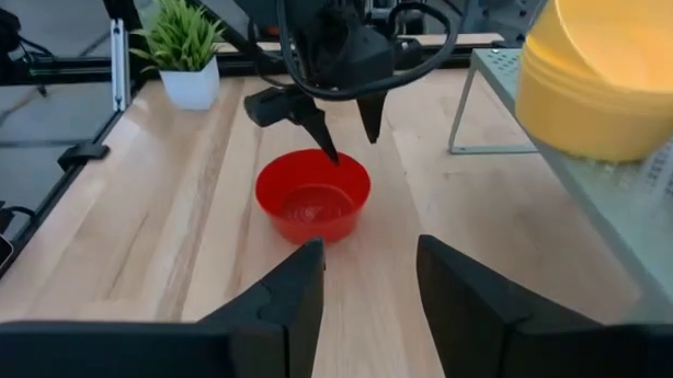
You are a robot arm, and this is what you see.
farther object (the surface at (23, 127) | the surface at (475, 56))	The surface at (23, 127)
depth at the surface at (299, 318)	6.7 centimeters
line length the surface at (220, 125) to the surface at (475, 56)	36.1 centimeters
